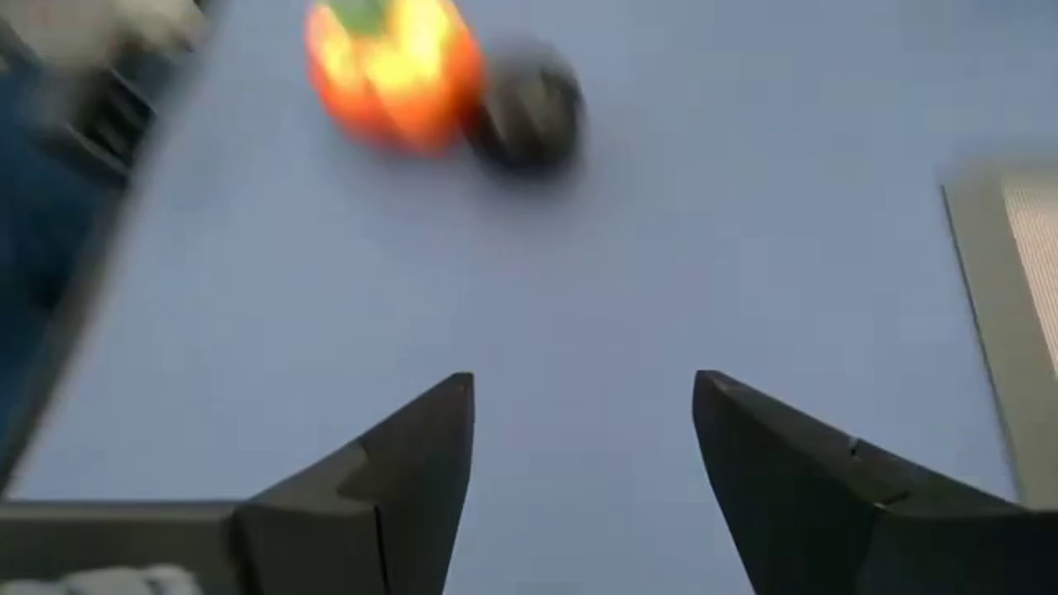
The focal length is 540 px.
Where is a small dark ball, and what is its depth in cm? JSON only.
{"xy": [523, 126], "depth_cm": 23.8}
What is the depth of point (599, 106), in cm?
28.9
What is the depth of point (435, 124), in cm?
25.5
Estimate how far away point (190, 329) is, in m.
0.27
